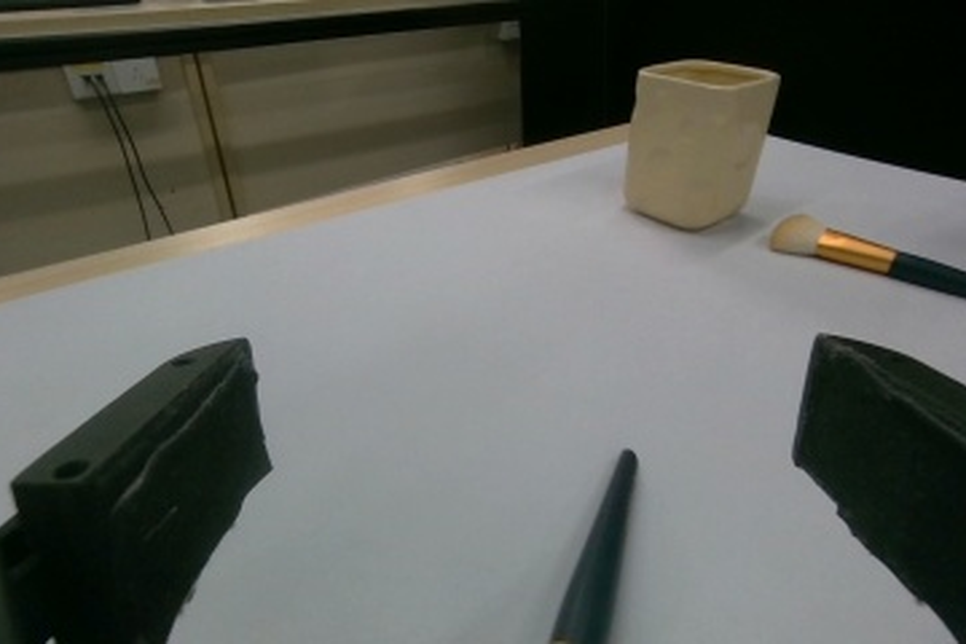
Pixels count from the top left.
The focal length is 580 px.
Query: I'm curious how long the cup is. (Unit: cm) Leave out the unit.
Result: 13.4
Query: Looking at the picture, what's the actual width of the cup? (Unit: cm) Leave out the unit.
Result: 9.4
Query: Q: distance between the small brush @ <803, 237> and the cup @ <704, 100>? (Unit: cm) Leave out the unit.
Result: 12.0
